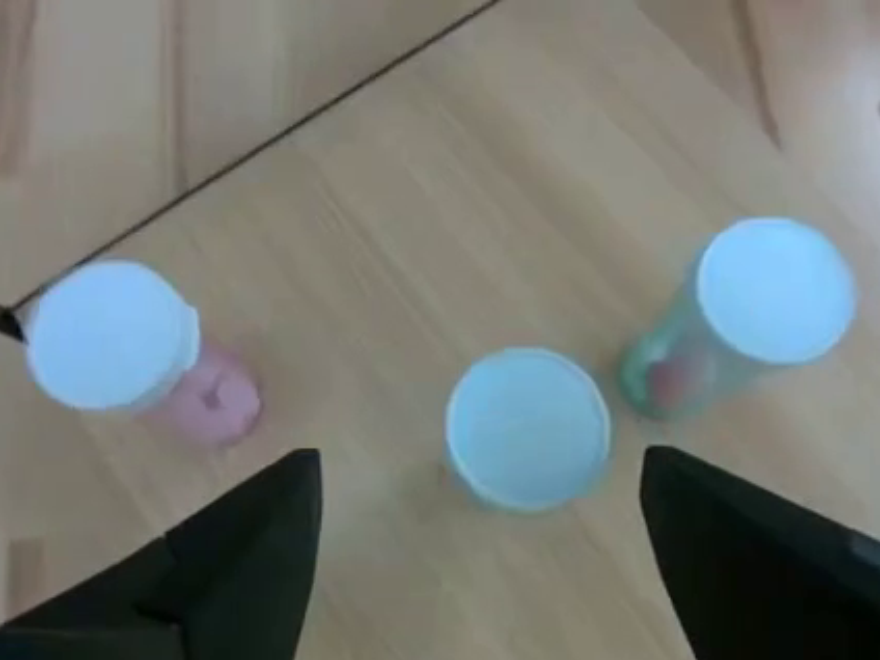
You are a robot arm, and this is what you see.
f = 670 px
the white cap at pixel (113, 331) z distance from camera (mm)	111
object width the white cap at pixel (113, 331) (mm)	28
